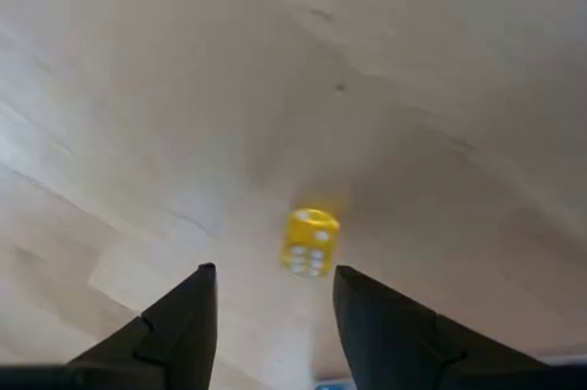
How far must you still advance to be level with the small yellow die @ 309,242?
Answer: 0.8cm.
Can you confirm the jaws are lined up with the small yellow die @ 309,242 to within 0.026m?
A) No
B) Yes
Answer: B) Yes
